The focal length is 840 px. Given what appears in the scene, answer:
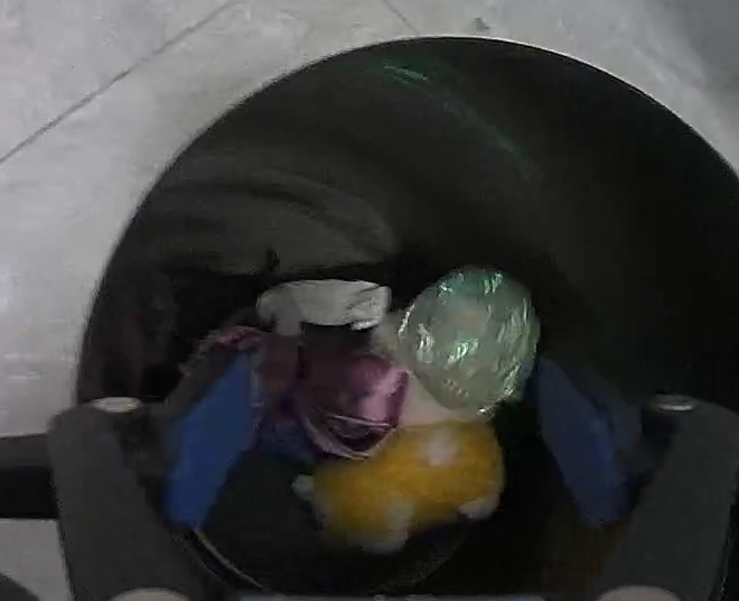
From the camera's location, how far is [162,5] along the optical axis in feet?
1.657

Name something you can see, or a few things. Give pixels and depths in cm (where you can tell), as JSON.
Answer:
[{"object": "black trash bin", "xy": [685, 172], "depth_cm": 25.5}, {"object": "clear greenish plastic wad", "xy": [469, 336]}]

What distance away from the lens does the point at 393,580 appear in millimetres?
459

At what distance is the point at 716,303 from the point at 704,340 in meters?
0.017

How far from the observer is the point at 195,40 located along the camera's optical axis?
0.505 metres

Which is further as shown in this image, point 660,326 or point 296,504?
point 296,504

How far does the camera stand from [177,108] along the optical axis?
49.7cm

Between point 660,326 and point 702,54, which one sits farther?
point 702,54

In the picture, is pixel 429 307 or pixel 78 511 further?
pixel 429 307

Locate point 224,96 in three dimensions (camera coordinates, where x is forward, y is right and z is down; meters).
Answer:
(0.506, -0.091, -0.125)

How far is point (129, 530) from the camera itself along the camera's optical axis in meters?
0.077

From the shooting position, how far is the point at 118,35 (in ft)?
1.627

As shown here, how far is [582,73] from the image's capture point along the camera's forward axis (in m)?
0.237

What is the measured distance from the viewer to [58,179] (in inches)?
18.61

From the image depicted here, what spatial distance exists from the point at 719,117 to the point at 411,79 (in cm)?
41.9

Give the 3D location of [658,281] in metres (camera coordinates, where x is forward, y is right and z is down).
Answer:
(0.299, 0.107, -0.005)

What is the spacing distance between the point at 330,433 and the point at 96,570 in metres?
0.348

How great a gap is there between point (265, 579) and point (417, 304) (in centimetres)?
18.1
